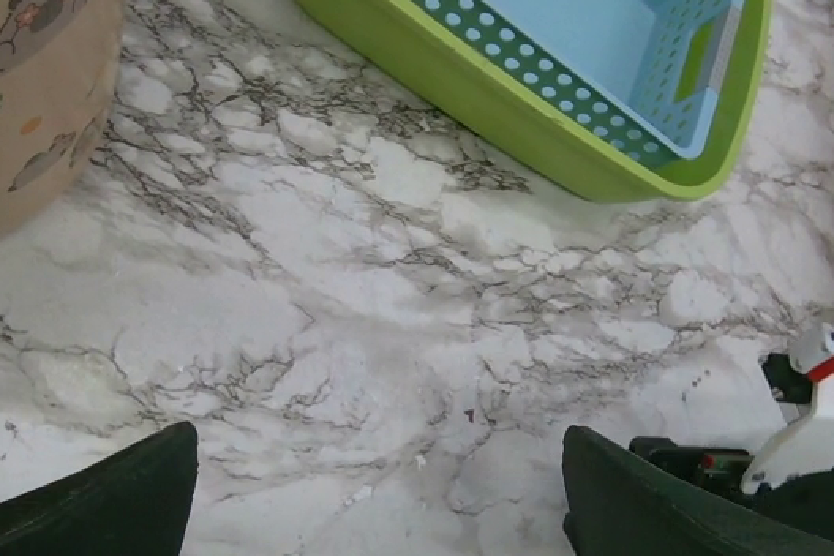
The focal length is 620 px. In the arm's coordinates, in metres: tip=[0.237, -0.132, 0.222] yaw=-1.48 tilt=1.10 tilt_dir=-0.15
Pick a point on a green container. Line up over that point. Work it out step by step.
Green container: pixel (357, 7)
Going straight down, the gripper lands at: (228, 456)
Gap right in the picture ≈ 0.049 m
Gap up in the picture ≈ 0.250 m
Picture right, in the arm's axes = (cos(yaw), sin(yaw)) = (cos(-1.48), sin(-1.48)) = (0.091, -0.996)
Picture up, in the arm's axes = (-sin(yaw), cos(yaw)) = (0.996, 0.091)
Move = gap right × picture right + gap up × picture up = 0.049 × (0.091, -0.996) + 0.250 × (0.996, 0.091) = (0.253, -0.026) m
Goal = tip + move = (0.237, -0.132) + (0.253, -0.026) = (0.490, -0.158) m
Distance to move = √(0.253² + (-0.026)²) = 0.254 m
Lined up before the move (within 0.02 m)? 0.254 ≥ 0.02, so no
